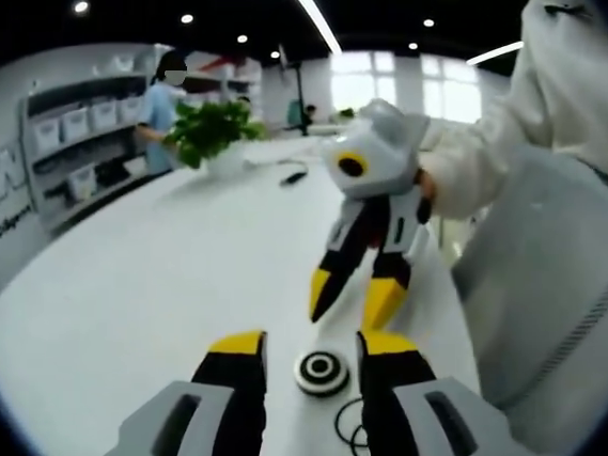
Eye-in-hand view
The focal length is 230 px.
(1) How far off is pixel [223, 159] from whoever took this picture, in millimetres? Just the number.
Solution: 716
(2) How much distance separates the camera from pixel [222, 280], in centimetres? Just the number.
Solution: 28.0
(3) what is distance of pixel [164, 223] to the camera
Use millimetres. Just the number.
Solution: 468
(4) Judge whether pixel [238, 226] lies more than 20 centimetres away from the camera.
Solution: yes
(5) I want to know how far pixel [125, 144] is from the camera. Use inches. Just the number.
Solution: 77.3
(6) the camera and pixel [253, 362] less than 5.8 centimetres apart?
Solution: no
